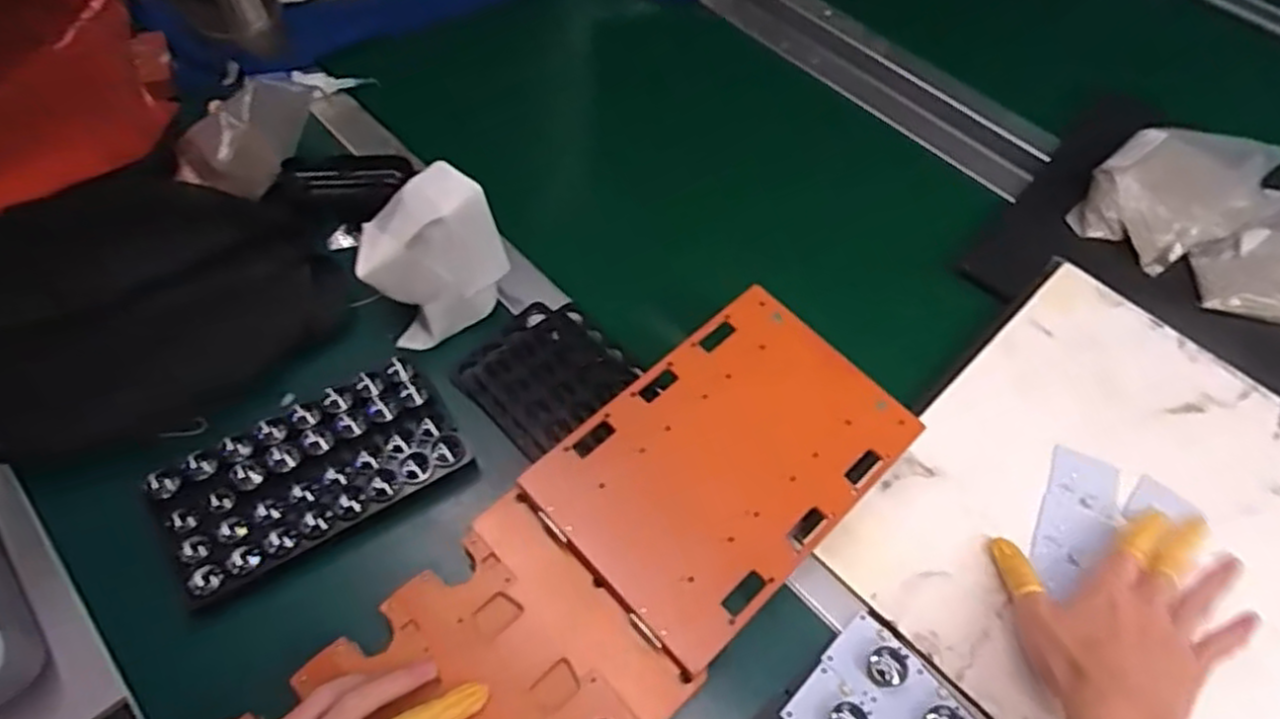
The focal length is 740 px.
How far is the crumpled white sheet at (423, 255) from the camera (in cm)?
55.7
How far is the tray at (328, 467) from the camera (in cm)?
50.3
